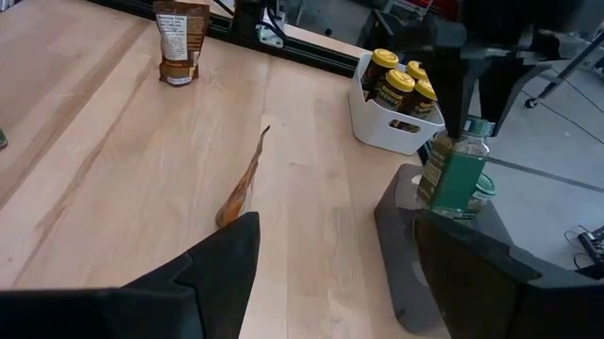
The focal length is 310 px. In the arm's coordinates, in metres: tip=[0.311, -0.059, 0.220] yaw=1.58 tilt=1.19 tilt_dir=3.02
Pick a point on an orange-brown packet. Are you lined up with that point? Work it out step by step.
Orange-brown packet: at (183, 18)
Where the gripper would land if it went straight down: below the image
Gap right in the image ≈ -0.156 m
Gap up in the image ≈ 0.386 m
Image right, in the arm's axes = (cos(yaw), sin(yaw)) = (cos(1.58), sin(1.58)) = (-0.009, 1.000)
Image up, in the arm's axes = (-sin(yaw), cos(yaw)) = (-1.000, -0.009)
Move = gap right × image right + gap up × image up = -0.156 × (-0.009, 1.000) + 0.386 × (-1.000, -0.009) = (-0.385, -0.159) m
New position = tip + move = (0.311, -0.059) + (-0.385, -0.159) = (-0.074, -0.218) m
Distance to move = √((-0.385)² + (-0.159)²) = 0.417 m
Lined up (within 0.02 m)? 0.417 ≥ 0.02, so no
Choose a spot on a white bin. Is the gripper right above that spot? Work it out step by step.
White bin: at (380, 136)
Where the gripper would land if it went straight down: below the image
Gap right in the image ≈ 0.184 m
Gap up in the image ≈ 0.353 m
Image right, in the arm's axes = (cos(yaw), sin(yaw)) = (cos(1.58), sin(1.58)) = (-0.009, 1.000)
Image up, in the arm's axes = (-sin(yaw), cos(yaw)) = (-1.000, -0.009)
Move = gap right × image right + gap up × image up = 0.184 × (-0.009, 1.000) + 0.353 × (-1.000, -0.009) = (-0.355, 0.181) m
New position = tip + move = (0.311, -0.059) + (-0.355, 0.181) = (-0.044, 0.122) m
Distance to move = √((-0.355)² + 0.181²) = 0.398 m
Lined up (within 0.02 m)? 0.398 ≥ 0.02, so no
